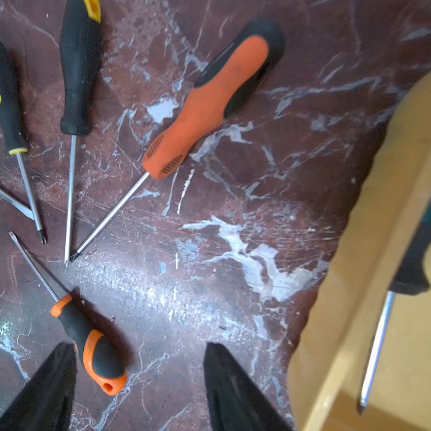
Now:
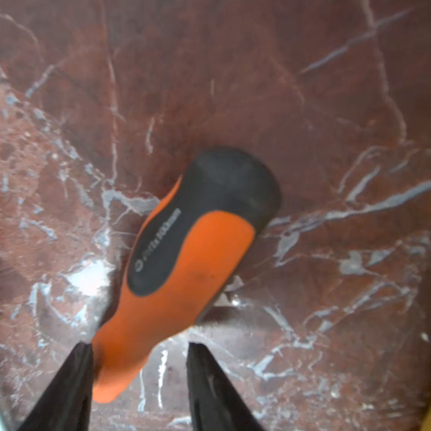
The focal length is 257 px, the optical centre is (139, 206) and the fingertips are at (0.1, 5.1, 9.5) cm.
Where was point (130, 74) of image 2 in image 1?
out of view
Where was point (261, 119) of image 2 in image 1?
[285, 28]
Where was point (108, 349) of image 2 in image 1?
[166, 136]
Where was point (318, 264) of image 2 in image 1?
[299, 121]
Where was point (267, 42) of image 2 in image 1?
out of view
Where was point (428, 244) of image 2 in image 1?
[363, 117]
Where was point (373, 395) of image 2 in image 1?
[316, 221]
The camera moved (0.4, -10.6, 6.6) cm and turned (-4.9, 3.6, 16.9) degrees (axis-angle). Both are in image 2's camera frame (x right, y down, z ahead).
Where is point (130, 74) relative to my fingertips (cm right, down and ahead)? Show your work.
In image 1: out of view, so can't triangulate
Depth by eye ≈ 8.5 cm
Right of the camera ≈ -0.3 cm
Down from the camera ≈ -4.1 cm
From the fingertips = (right, down, depth) - fingertips = (-0.3, -4.1, 8.5) - (0.1, 5.1, 9.5) = (-0.4, -9.2, -1.0) cm
Would the fingertips close on that exact spot? no
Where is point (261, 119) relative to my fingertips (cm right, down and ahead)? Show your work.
In image 1: (285, 28)
Lens distortion: small, but non-square pixels can throw off triangulation
Depth by eye ≈ 8.2 cm
Right of the camera ≈ 3.9 cm
Down from the camera ≈ -2.6 cm
From the fingertips = (right, down, depth) - fingertips = (3.9, -2.6, 8.2) - (0.1, 5.1, 9.5) = (3.8, -7.7, -1.3) cm
Would the fingertips close on that exact spot? no
